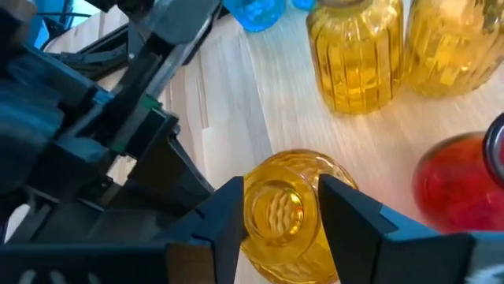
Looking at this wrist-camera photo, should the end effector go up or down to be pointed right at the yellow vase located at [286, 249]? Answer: Down
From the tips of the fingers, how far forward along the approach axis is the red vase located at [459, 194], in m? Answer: 0.017 m
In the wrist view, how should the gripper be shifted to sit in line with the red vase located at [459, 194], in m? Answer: 0.093 m to the right; 0.016 m down
